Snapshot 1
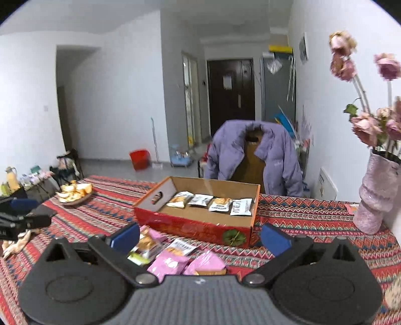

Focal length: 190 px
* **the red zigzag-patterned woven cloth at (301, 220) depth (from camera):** 50 centimetres
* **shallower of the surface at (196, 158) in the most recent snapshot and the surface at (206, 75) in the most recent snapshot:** The surface at (196, 158) in the most recent snapshot
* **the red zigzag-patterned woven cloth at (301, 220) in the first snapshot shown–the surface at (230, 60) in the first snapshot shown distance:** 466 centimetres
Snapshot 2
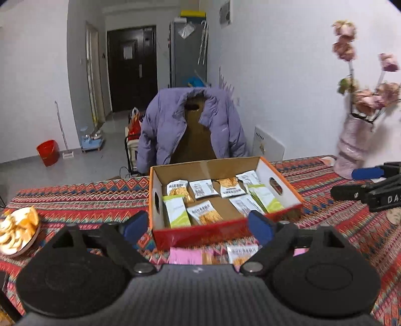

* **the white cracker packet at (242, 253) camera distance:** 34 centimetres
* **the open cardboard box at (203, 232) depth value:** 33 centimetres
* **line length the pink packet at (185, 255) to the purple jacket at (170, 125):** 90 centimetres
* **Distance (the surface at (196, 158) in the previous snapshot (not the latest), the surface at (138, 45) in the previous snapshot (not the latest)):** 231 centimetres
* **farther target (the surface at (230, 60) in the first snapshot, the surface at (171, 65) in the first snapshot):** The surface at (230, 60) in the first snapshot
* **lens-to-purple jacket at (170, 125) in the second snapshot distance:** 110 centimetres
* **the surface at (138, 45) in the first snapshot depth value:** 234 centimetres
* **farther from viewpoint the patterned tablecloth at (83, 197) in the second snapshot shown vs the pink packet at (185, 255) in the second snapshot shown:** The patterned tablecloth
